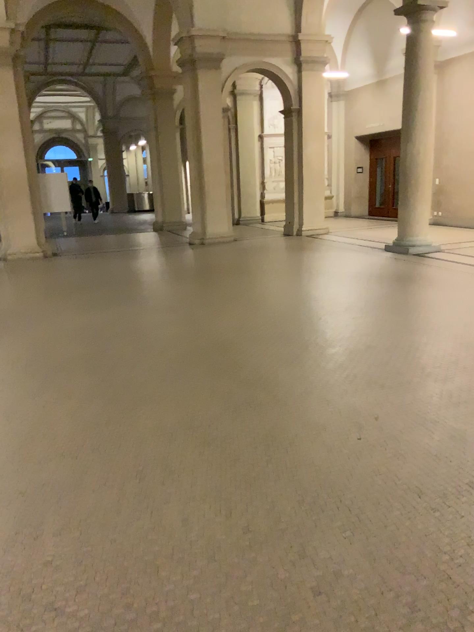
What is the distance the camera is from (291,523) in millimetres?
2328

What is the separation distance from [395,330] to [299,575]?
3.24m

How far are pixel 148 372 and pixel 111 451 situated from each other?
1.24 meters

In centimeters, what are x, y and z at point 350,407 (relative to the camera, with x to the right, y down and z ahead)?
(75, 64, 342)

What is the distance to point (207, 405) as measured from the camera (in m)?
3.59

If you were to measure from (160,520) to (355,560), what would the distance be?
873 mm

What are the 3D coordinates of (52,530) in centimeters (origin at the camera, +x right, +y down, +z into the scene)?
(-82, 99, 234)

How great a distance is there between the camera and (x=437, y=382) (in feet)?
12.3

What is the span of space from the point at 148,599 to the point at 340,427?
1.60 metres

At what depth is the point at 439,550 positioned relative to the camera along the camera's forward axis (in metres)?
2.12

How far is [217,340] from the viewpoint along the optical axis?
492cm

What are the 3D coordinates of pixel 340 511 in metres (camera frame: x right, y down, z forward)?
(0.48, 0.92, 2.39)

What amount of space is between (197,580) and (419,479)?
1230mm

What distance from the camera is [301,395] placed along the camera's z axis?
366cm

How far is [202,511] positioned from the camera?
2.44 m

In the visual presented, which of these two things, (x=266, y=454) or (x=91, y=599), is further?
(x=266, y=454)

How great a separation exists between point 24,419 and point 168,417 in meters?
0.96

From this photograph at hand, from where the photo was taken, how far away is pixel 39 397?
3.84 m

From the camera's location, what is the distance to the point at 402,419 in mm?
3223
